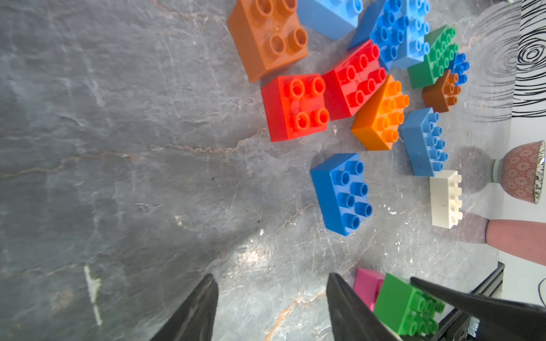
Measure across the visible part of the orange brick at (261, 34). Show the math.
Real span ≈ 3.6 cm
Edge pixels: (235, 45), (298, 20)
Apparent span = √((298 − 235)² + (45 − 20)²) = 68 px
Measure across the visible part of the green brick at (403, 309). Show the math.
Real span ≈ 4.8 cm
Edge pixels: (378, 296), (438, 327)
Apparent span = √((438 − 378)² + (327 − 296)²) = 68 px
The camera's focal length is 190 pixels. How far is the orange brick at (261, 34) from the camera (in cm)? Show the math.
Distance = focal length × real span / apparent span = 190 × 3.6 / 68 = 10.1 cm
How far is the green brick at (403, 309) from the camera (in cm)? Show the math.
Distance = focal length × real span / apparent span = 190 × 4.8 / 68 = 13.4 cm
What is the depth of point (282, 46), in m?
0.094
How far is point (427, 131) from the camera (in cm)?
18.9
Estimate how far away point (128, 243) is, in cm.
8.5
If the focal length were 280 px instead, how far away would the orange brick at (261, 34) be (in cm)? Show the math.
Distance = focal length × real span / apparent span = 280 × 3.6 / 68 = 14.8 cm
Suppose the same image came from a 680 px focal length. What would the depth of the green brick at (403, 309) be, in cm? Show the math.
Distance = focal length × real span / apparent span = 680 × 4.8 / 68 = 48.0 cm
